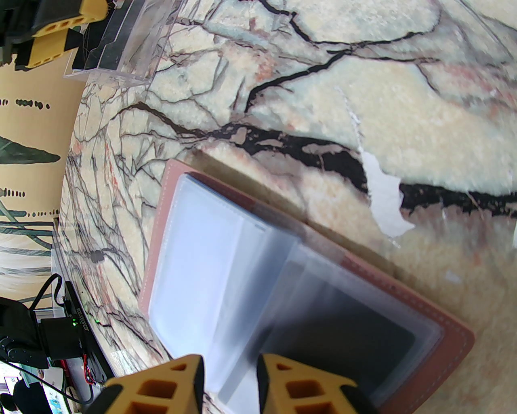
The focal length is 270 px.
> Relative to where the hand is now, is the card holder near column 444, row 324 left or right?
Right
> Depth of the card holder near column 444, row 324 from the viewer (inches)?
~2.2 in
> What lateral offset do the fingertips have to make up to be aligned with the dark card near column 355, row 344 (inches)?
Right: 1.5 in
